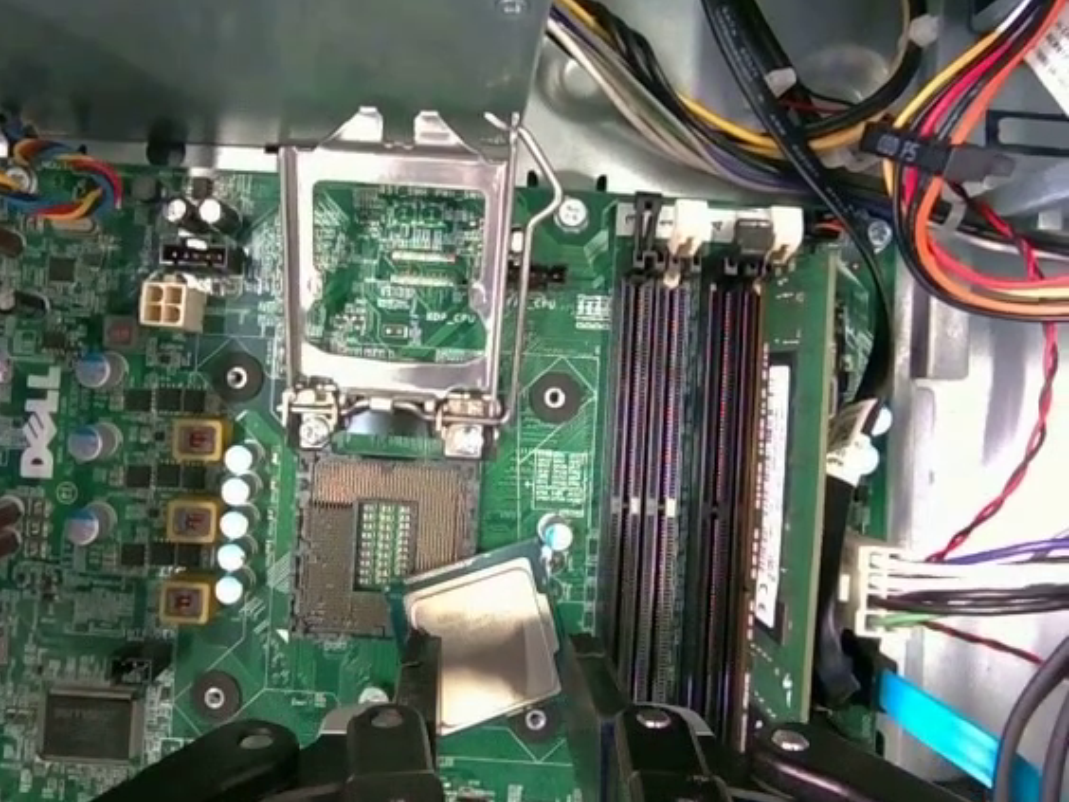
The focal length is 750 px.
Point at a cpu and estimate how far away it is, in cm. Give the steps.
Position in the image: (482, 636)
Edges: (463, 563), (507, 714)
Size in the image = √((507 - 463)² + (714 - 563)²) = 157 px
Actual size ≈ 3.5 cm
Depth = focal length · actual size / size in the image = 750 · 3.5 / 157 = 16.7 cm
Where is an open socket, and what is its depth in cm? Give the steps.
Position in the image: (381, 543)
Edges: (382, 636), (388, 460)
Size in the image = √((388 - 382)² + (636 - 460)²) = 176 px
Actual size ≈ 4.1 cm
Depth = focal length · actual size / size in the image = 750 · 4.1 / 176 = 17.5 cm
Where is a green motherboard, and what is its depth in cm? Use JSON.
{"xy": [103, 471], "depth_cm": 17.8}
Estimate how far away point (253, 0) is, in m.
0.12
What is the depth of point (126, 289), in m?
0.18
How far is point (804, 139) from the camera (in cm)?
16.8
